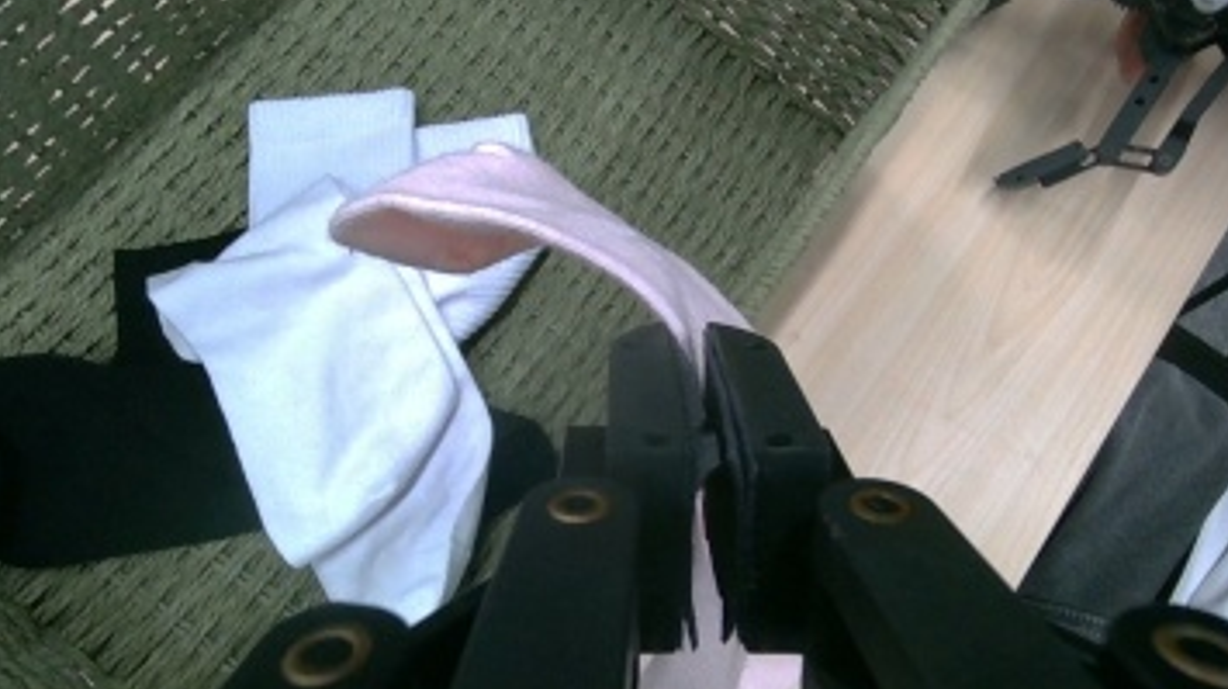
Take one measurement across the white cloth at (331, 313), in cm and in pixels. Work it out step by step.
Real size: about 18.8 cm
Edge pixels: (281, 552), (378, 95)
Size in the image = sqrt((378 - 281)^2 + (552 - 95)^2) = 467 px
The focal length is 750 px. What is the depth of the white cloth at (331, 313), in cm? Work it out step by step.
Distance from the camera = focal length * real size / size in the image = 750 * 18.8 / 467 = 30.2 cm
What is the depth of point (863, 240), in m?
0.360
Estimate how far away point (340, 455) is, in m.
0.272
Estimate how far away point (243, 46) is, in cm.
32.9
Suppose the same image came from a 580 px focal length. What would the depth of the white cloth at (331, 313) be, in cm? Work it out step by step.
Distance from the camera = focal length * real size / size in the image = 580 * 18.8 / 467 = 23.3 cm
